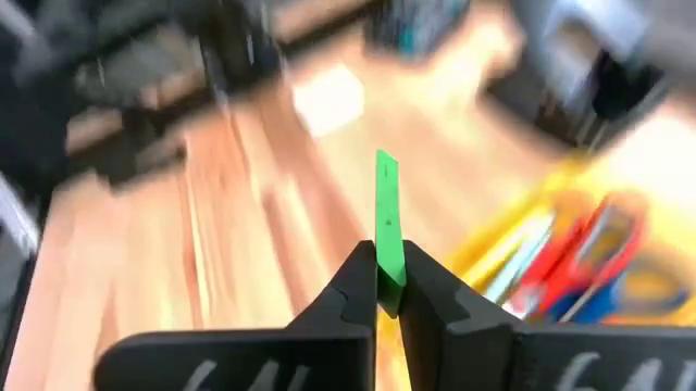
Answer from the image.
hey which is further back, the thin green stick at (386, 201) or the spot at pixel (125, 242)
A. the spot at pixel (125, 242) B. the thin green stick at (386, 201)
A
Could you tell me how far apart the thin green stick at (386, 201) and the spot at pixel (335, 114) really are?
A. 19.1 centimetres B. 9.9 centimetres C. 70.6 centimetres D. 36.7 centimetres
D
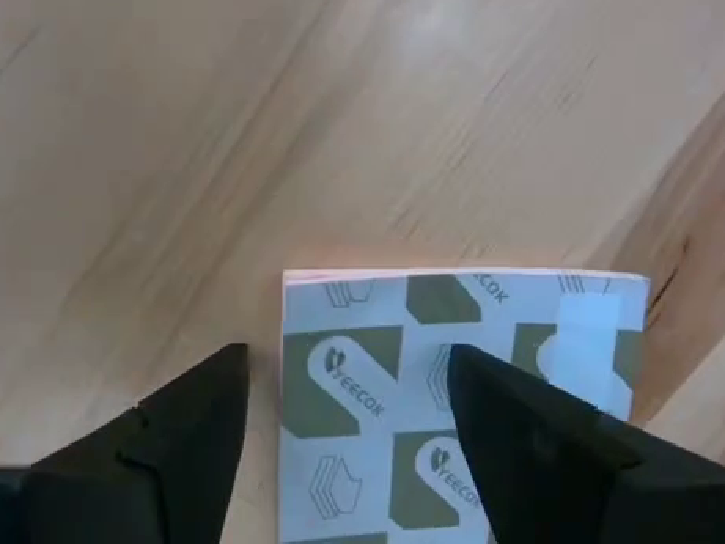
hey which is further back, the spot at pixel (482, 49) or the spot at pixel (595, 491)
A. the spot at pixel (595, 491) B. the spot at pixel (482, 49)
B
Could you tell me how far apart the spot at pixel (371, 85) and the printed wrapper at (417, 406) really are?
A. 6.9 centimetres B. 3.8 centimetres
A
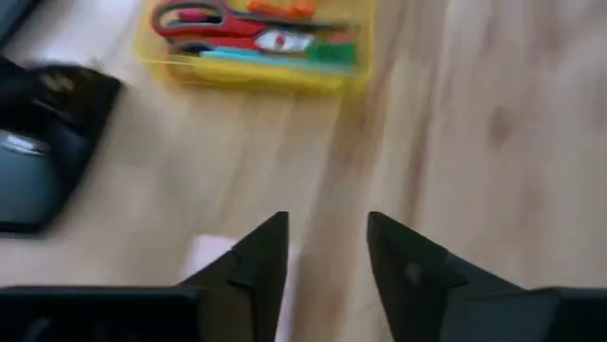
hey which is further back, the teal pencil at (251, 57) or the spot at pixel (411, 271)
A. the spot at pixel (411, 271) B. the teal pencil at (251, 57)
B
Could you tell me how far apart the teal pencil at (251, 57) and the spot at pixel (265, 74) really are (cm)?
2.1 centimetres
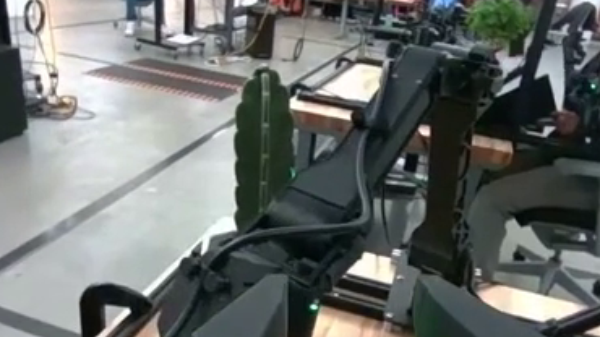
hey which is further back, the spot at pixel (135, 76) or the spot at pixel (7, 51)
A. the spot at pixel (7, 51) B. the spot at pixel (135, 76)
B
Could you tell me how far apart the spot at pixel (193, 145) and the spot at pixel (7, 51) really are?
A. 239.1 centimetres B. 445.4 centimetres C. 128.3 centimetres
C
